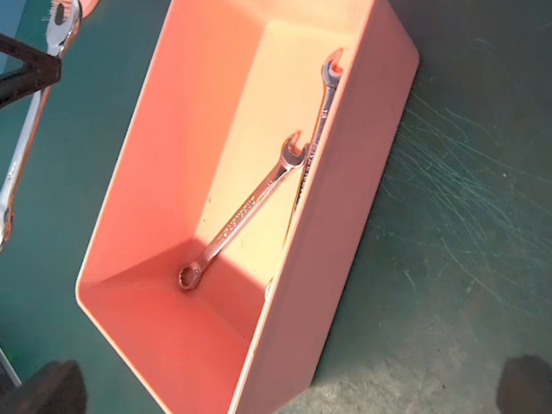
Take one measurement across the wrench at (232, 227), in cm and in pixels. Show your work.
Actual span ~ 14.2 cm
Edge pixels: (183, 289), (297, 147)
Apparent span = sqrt((297 - 183)**2 + (289 - 147)**2) = 182 px
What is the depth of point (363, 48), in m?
0.212
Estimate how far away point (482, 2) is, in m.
0.261
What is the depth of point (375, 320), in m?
0.262
